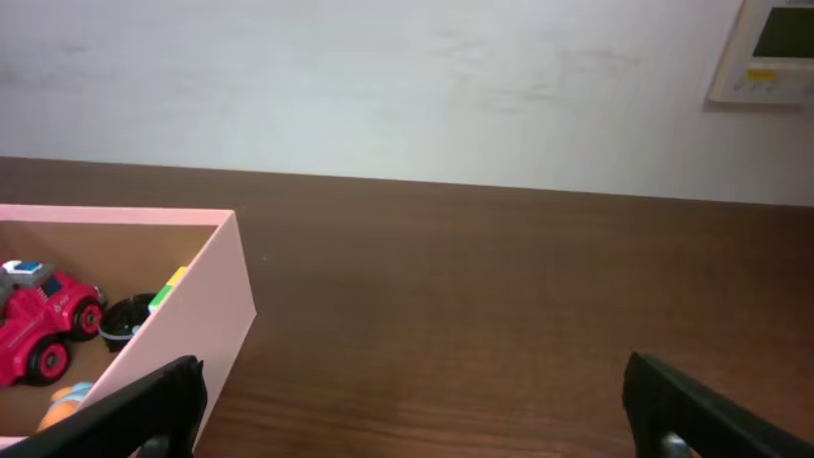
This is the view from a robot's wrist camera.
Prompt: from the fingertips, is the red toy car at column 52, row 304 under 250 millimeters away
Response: Nope.

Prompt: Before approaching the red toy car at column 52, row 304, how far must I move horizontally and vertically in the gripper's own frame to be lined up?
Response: Left: 256 millimeters, down: 103 millimeters.

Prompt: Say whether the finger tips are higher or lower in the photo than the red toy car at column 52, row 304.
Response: Lower.

